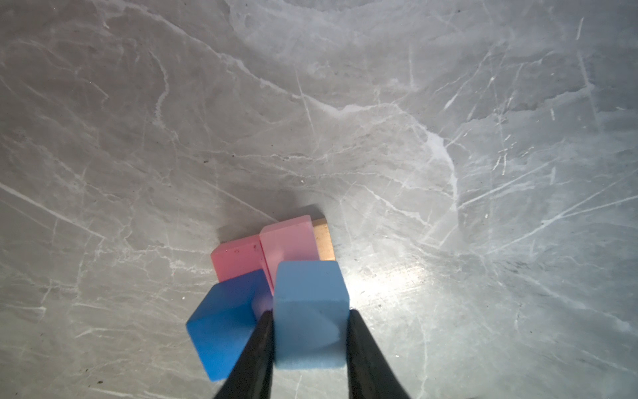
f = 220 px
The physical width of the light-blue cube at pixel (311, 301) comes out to 29 mm.
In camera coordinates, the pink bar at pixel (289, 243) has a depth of 124 mm.
